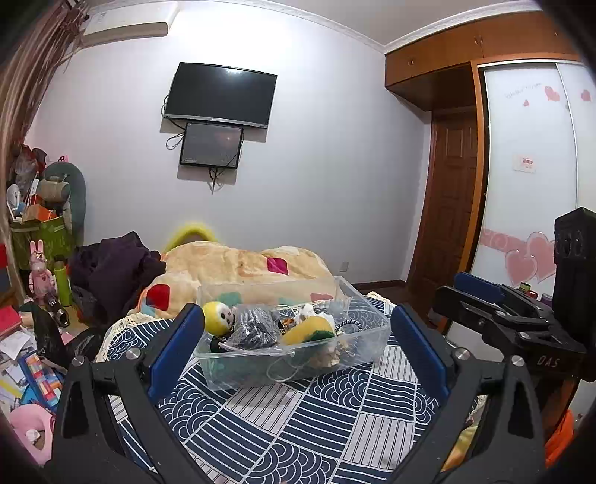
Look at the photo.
Query: What depth does the camera see the blue patterned bedspread at (298, 420) at?
[1] 26.8 inches
[2] 14.6 inches
[3] 7.9 inches
Result: 3
Query: closer one? the yellow-headed doll at (220, 317) / the beige blanket at (231, 268)
[1] the yellow-headed doll
[2] the beige blanket
Result: 1
Query: Find the depth of the surface at (458, 350).
[1] 1.2 inches
[2] 2.6 inches
Result: 2
Query: Now determine: the yellow-green sponge at (307, 329) or the surface at (245, 226), which is farther from the camera?
[1] the yellow-green sponge at (307, 329)
[2] the surface at (245, 226)
Result: 2
Query: The surface at (184, 98) — depth?
[1] 45.8 inches
[2] 25.4 inches
Result: 1
Query: In terms of distance to the camera, which is greater: the surface at (447, 310) or the surface at (197, 239)?
[1] the surface at (197, 239)
[2] the surface at (447, 310)
Result: 1
Query: From where this photo was taken, how far away is the surface at (456, 233)?
[1] 43.8 inches
[2] 70.1 inches
[3] 112.1 inches
[4] 27.4 inches
Result: 2
